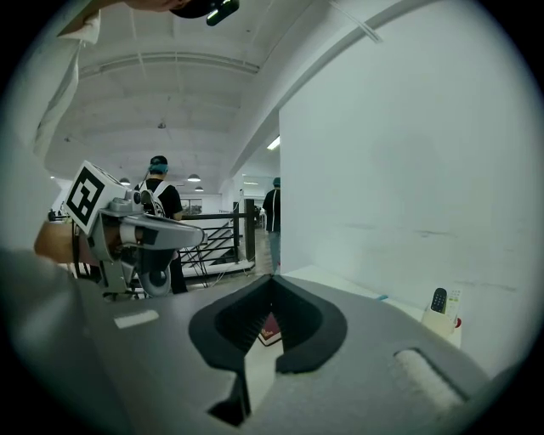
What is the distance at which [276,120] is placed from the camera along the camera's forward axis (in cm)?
124.0

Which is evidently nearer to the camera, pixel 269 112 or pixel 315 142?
pixel 315 142

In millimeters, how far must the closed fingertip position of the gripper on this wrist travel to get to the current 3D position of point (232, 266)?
2192

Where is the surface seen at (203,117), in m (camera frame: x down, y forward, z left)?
(-2.559, 2.668, 1.815)

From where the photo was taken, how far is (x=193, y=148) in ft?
13.408

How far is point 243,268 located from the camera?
204.6 centimetres

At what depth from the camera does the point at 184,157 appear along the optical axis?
181.61 inches

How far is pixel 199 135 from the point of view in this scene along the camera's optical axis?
3431 mm

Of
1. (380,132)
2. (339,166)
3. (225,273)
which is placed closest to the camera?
(380,132)

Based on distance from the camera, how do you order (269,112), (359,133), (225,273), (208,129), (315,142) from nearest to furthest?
1. (359,133)
2. (315,142)
3. (269,112)
4. (225,273)
5. (208,129)

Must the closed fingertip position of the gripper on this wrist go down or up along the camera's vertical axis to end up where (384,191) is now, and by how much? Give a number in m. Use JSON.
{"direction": "up", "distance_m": 0.142}

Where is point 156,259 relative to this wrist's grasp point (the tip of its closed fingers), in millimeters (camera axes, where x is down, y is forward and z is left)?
(13, 38, 162)

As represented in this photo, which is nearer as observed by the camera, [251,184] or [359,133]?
[359,133]

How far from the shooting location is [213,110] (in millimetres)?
2494

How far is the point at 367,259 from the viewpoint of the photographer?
46.1 centimetres

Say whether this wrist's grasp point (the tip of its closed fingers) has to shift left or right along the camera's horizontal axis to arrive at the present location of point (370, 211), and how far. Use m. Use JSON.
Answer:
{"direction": "right", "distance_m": 0.413}

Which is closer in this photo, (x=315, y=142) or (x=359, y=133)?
(x=359, y=133)

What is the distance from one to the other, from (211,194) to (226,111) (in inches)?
128.13

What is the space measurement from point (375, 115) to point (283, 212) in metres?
0.876

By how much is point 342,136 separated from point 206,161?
5907 mm

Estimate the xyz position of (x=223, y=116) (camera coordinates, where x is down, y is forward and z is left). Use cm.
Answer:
(-258.8, 279.0, 130.3)

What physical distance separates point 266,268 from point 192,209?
168.44 inches

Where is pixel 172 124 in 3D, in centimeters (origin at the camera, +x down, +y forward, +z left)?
(-251.9, 260.0, 277.5)

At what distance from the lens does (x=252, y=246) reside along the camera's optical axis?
2.229 metres

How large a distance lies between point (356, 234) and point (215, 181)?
212.33 inches

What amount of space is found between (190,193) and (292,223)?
5.689 metres

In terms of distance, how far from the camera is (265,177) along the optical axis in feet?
14.607
